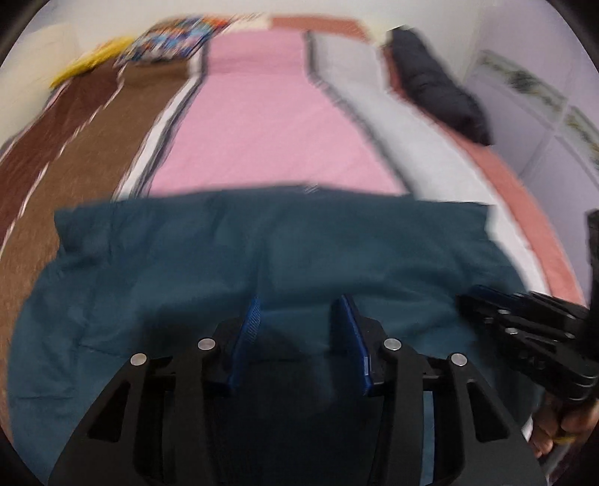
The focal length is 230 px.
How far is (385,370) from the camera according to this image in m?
0.064

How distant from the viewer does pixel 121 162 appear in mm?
220

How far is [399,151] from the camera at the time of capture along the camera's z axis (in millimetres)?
315

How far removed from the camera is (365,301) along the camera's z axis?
0.413ft

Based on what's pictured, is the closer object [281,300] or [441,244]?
[281,300]

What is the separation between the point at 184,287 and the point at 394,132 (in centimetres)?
41.1

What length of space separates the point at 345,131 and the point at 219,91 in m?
0.275

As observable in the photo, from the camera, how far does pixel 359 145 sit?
0.298 meters

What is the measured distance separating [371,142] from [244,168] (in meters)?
0.200

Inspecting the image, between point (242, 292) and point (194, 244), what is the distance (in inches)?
1.79

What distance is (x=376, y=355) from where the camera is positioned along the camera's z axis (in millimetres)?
70

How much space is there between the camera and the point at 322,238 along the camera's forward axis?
14.3 centimetres

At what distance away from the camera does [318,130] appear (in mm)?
305

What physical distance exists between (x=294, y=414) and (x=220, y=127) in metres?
0.325

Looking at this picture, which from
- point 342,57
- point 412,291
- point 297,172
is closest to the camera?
point 412,291

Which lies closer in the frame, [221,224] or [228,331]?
[228,331]

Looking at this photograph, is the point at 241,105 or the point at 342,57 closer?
the point at 241,105

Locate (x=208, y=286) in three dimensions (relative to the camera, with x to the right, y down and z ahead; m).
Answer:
(-0.049, 0.023, 0.121)

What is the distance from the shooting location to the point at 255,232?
0.470ft

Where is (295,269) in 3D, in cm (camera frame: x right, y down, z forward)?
(-0.1, 1.3, 12.9)

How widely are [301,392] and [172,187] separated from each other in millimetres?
206

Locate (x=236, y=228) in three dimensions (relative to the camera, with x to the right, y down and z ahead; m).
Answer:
(-0.038, -0.011, 0.145)

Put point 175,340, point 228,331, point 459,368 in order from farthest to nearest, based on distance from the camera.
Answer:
1. point 175,340
2. point 228,331
3. point 459,368
